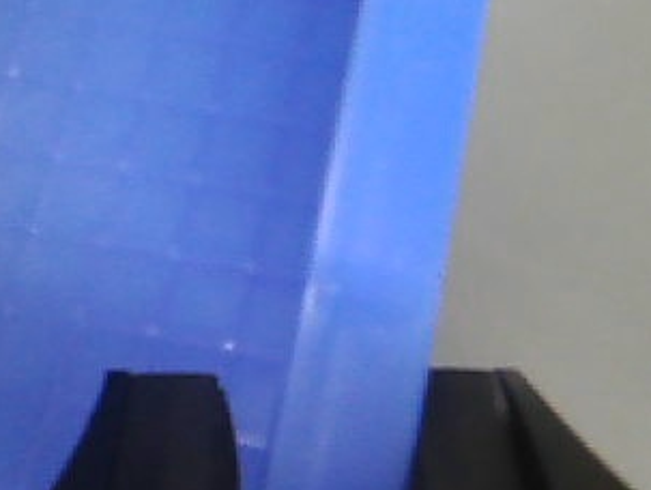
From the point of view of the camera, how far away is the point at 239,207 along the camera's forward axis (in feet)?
0.93

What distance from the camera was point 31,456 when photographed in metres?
0.27

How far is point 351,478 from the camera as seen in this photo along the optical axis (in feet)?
0.35

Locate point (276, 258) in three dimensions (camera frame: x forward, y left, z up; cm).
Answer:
(27.9, 1.3, -0.4)

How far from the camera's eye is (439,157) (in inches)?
4.79

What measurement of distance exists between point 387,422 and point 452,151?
1.32 inches

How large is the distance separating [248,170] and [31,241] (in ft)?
0.20

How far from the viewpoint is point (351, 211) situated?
0.12 meters

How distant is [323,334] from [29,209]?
0.602 feet

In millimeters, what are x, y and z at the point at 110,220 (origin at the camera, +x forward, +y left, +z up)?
(278, 57, 7)

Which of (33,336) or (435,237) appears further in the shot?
(33,336)

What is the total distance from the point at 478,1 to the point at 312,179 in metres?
0.16

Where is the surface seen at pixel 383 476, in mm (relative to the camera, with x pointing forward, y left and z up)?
(106, -6, -22)

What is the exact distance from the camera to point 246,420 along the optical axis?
27.2 cm

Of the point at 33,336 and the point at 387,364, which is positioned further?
the point at 33,336

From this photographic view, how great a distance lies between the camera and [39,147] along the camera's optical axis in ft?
0.93

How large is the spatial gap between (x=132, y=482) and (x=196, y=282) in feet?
0.61

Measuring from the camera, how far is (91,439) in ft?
0.33

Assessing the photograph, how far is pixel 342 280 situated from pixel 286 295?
0.527 ft

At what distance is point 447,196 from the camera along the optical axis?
0.12 metres
